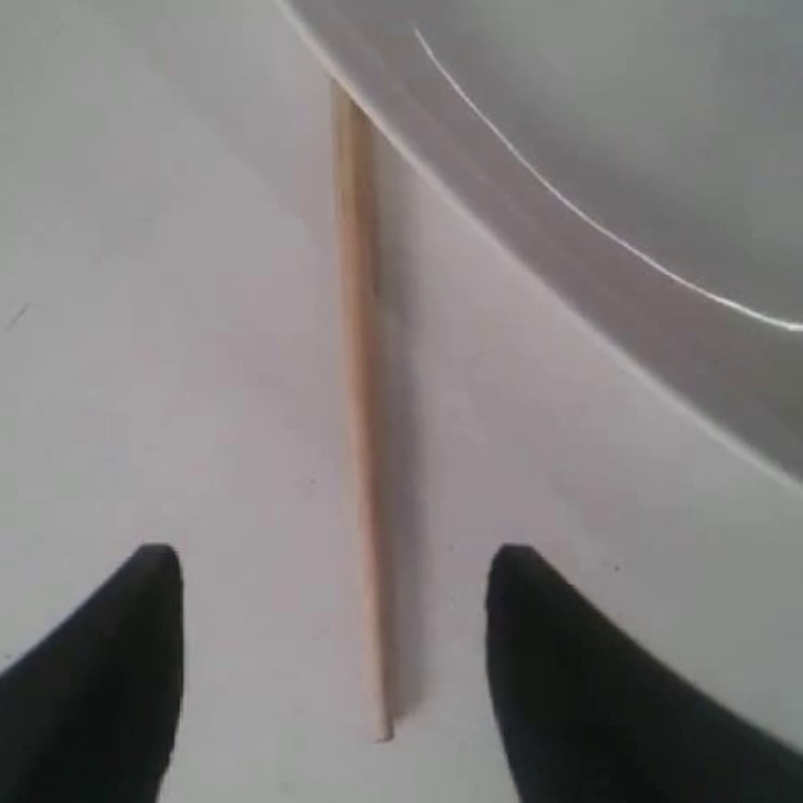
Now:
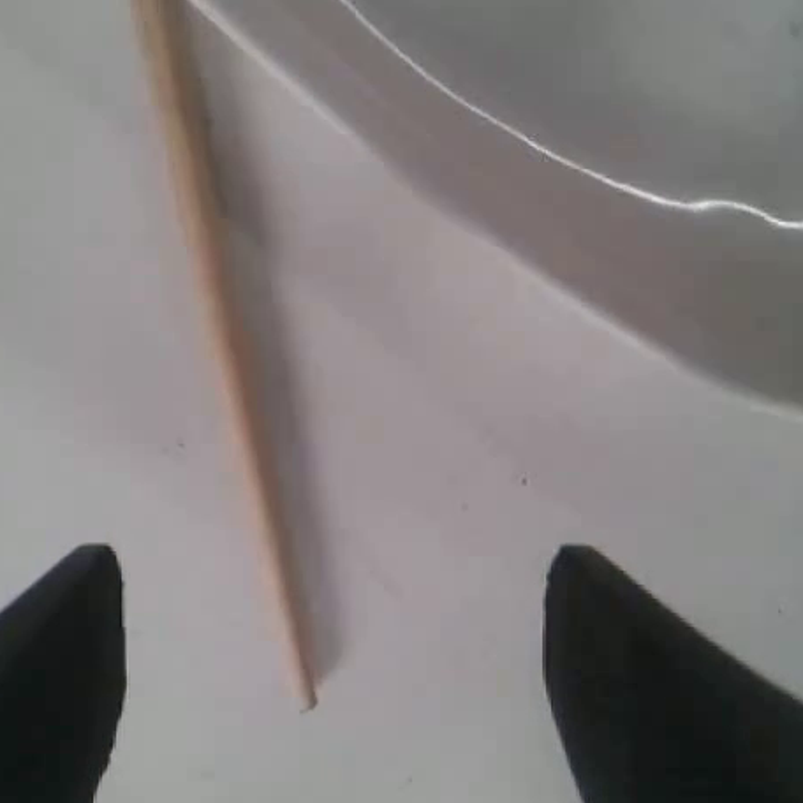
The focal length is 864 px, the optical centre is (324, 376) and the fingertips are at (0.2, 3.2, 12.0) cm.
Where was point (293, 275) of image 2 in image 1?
[430, 355]
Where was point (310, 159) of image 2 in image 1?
[456, 258]
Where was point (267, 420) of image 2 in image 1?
[387, 470]
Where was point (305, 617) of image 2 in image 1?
[394, 656]
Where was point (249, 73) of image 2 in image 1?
[412, 185]
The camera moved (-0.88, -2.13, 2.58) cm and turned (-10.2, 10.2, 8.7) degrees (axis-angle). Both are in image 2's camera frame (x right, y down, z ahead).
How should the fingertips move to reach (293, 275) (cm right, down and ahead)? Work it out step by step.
Same point in image 1: (430, 355)
Lens distortion: small
With the camera's turn undone = (430, 355) rotated by (10.2, -10.2, -8.7) degrees = (260, 195)
Parallax in y = 195 - 275 = -80 px
Pixels from centre = 195 - 376 = -181 px
Depth = (focal length * move down - pixels from centre * move ahead) / parallax = (864 * (-2.13) - (-181) * 2.58) / (-80) = (-1840.32 - (-466.98)) / (-80) = -1373.34 / (-80) = 17.2 cm
Right of the camera = (x - centre x) * depth / focal length = (293 - 324) * 17.2 / 864 = -0.6 cm
Down from the camera = (y - centre y) * depth / focal length = (275 - 376) * 17.2 / 864 = -2.0 cm
Offset = (right, down, depth) - fingertips = (-0.6, -2.0, 17.2) - (0.2, 3.2, 12.0) = (-0.8, -5.2, 5.2) cm
If I closed now, would that point be between the fingertips? no
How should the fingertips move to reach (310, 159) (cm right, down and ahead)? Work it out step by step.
Same point in image 1: (456, 258)
Lens distortion: small
With the camera's turn undone = (456, 258) rotated by (10.2, -10.2, -8.7) degrees = (272, 90)
Parallax in y = 90 - 159 = -69 px
Pixels from centre = 90 - 376 = -286 px
Depth = (focal length * move down - pixels from centre * move ahead) / parallax = (864 * (-2.13) - (-286) * 2.58) / (-69) = (-1840.32 - (-737.88)) / (-69) = -1102.44 / (-69) = 16.0 cm
Right of the camera = (x - centre x) * depth / focal length = (310 - 324) * 16.0 / 864 = -0.3 cm
Down from the camera = (y - centre y) * depth / focal length = (159 - 376) * 16.0 / 864 = -4.0 cm
Offset = (right, down, depth) - fingertips = (-0.3, -4.0, 16.0) - (0.2, 3.2, 12.0) = (-0.5, -7.2, 4.0) cm
If I closed now, would that point be between the fingertips? no
